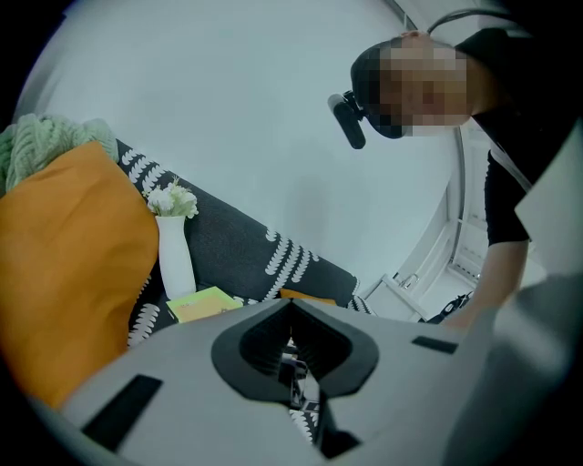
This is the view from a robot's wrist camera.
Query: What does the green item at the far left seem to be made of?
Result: It seems to be made of chunky knitted yarn.
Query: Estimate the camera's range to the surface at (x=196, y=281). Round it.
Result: 44 cm
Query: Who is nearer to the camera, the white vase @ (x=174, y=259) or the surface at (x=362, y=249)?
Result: the white vase @ (x=174, y=259)
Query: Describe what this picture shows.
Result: A tilted wide-angle view past dark gripper jaws shows a cushion, a vase of flowers and a patterned dark fabric against a pale wall, with a person wearing a head-mounted device leaning in at the upper right.
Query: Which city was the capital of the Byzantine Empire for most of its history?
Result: Constantinople was the capital of the Byzantine Empire for most of its history.
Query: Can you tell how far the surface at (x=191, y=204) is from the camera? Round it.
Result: 32 cm
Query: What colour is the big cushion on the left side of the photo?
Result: The big cushion is orange.
